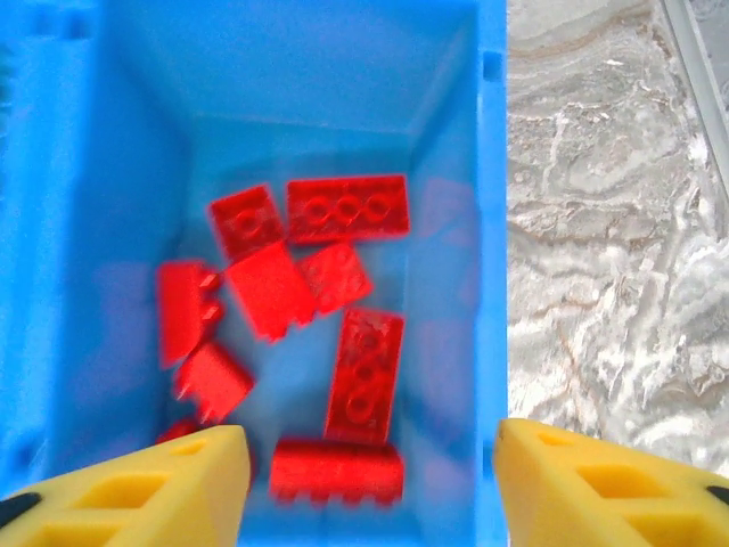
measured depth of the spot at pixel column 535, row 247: 27 cm
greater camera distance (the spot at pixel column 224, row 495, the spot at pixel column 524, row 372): The spot at pixel column 524, row 372
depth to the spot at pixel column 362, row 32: 18 cm
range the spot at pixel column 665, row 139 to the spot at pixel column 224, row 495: 33 cm
